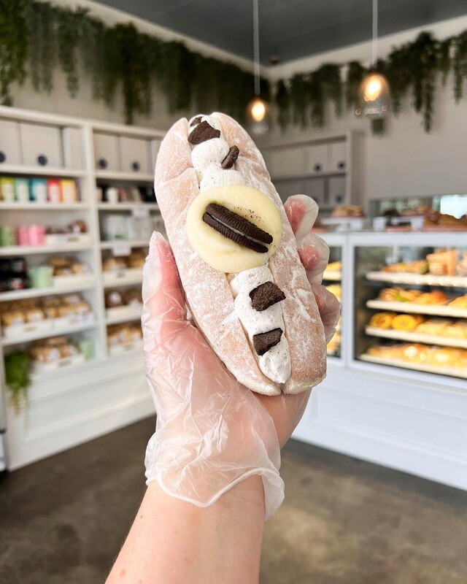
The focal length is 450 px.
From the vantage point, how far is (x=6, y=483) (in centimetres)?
303

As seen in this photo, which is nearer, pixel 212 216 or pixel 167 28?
pixel 212 216

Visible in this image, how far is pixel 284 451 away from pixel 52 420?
1.78 metres

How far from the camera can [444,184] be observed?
463 cm

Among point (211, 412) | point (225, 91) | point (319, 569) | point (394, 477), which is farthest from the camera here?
point (225, 91)

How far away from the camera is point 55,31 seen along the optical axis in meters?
3.65

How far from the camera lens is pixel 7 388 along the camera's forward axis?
125 inches

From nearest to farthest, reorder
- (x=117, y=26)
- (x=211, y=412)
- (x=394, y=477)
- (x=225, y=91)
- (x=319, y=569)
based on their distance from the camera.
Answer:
(x=211, y=412) < (x=319, y=569) < (x=394, y=477) < (x=117, y=26) < (x=225, y=91)

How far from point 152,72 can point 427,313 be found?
3431 millimetres

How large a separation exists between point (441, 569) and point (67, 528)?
1956 millimetres

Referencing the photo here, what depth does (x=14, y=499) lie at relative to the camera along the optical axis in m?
2.83

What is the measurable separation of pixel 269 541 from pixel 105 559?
85 centimetres

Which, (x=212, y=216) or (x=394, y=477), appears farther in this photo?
(x=394, y=477)

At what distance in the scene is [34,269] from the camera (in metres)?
3.42

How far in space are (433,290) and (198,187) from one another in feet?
7.28

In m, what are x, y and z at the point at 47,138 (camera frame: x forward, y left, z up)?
(3.44, 1.41, 1.17)

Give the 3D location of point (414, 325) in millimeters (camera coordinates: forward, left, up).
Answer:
(2980, -1195, -219)

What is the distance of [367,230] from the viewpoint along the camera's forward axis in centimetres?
299

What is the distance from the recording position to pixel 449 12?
4.21m

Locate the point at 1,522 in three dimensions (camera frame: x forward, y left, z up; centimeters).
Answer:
(261, 133, -133)

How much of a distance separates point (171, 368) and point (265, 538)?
1737 millimetres

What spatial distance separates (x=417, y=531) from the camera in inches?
94.2

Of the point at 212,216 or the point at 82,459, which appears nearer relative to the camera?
the point at 212,216
